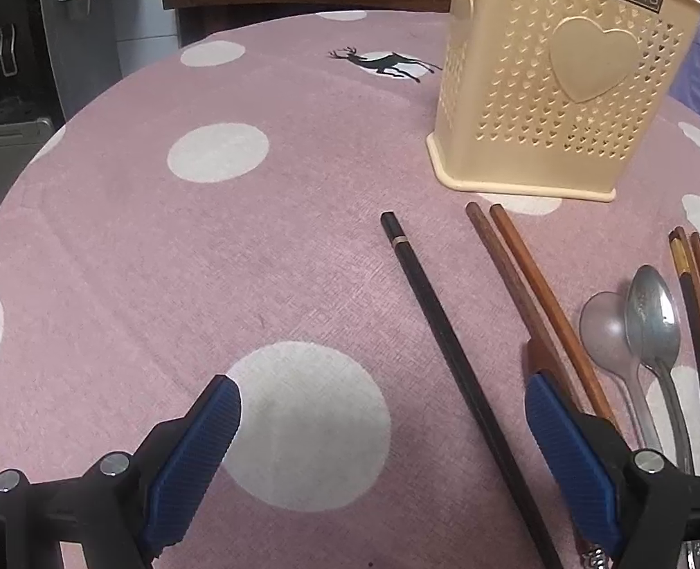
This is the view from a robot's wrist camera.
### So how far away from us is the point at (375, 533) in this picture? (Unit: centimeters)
The camera is 12.7 cm from the point at (375, 533).

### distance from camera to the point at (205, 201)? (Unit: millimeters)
228 mm.

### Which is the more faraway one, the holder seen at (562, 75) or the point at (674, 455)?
It's the holder seen at (562, 75).

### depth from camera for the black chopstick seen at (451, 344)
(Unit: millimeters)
The camera is 172 mm from the black chopstick seen at (451, 344).

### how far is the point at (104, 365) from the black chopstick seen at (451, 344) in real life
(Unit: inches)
Somewhere around 5.9 in.

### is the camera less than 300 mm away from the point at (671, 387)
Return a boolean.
True

